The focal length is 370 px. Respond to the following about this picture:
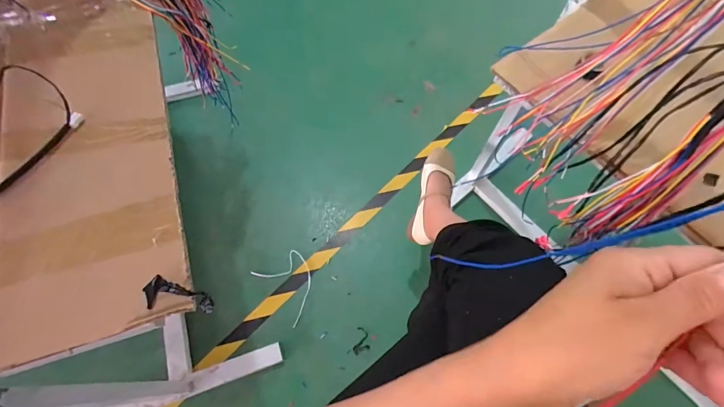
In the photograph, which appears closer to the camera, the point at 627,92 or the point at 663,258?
the point at 663,258

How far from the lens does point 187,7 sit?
2.293 ft

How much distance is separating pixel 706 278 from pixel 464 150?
1.091 meters

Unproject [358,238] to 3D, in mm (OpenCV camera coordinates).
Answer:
(-11, 101, 1068)

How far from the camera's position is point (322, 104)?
105.9 centimetres

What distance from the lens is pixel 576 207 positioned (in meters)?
0.510

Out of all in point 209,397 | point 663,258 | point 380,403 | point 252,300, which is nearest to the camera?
point 663,258

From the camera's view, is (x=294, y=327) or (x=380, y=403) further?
(x=294, y=327)

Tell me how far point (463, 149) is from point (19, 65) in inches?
42.48

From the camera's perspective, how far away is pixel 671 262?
0.607 ft

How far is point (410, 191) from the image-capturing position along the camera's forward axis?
1.121 metres

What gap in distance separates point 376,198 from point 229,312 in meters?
0.514

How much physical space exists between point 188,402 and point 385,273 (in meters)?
0.568

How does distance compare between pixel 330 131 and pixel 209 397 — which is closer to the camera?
pixel 209 397

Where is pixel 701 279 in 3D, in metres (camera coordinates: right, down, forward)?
(0.159, 0.036, 0.175)

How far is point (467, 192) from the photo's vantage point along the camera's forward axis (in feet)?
3.626

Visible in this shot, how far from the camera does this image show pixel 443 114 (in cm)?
124.3

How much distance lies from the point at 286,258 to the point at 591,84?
0.807 metres

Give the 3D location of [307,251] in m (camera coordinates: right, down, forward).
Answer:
(-0.151, 0.134, 1.039)

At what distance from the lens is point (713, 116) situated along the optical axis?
0.342m

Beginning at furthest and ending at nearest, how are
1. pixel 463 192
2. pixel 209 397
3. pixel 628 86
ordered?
pixel 463 192
pixel 209 397
pixel 628 86

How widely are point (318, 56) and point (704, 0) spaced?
2.746ft

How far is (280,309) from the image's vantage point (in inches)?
38.34
